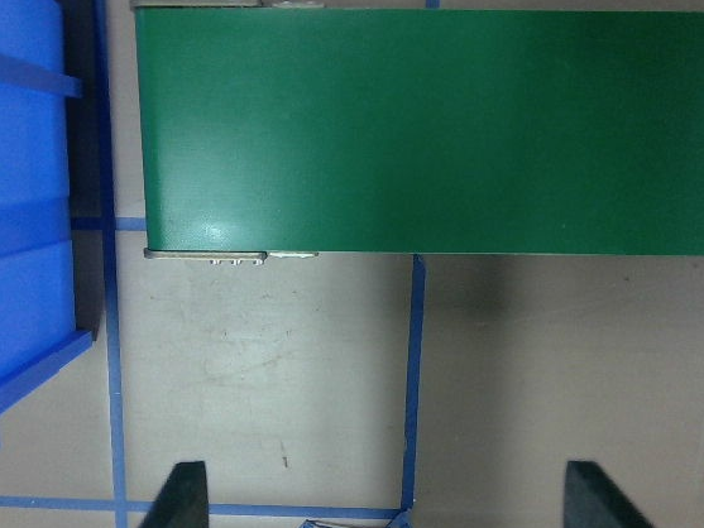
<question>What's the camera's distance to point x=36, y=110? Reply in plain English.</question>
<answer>Close to 38.2 cm.</answer>
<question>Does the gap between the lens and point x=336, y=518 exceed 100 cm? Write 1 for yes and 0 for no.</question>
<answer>0</answer>
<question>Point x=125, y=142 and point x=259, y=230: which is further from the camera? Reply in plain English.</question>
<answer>The farther one is point x=125, y=142.</answer>
